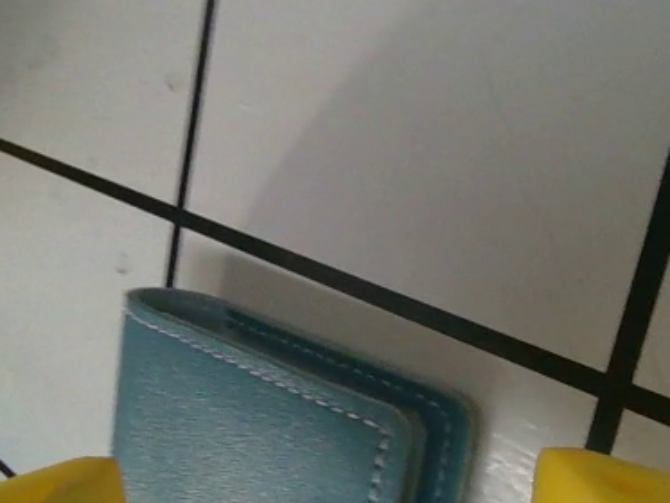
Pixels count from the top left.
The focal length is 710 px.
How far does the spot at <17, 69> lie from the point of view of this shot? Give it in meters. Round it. 0.20 meters
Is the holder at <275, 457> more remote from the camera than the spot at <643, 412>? yes
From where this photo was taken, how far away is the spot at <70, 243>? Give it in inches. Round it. 7 inches
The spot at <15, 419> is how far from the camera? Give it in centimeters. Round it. 21 centimeters
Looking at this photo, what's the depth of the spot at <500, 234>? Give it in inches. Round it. 5 inches
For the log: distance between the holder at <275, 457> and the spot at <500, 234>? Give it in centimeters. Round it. 5 centimeters
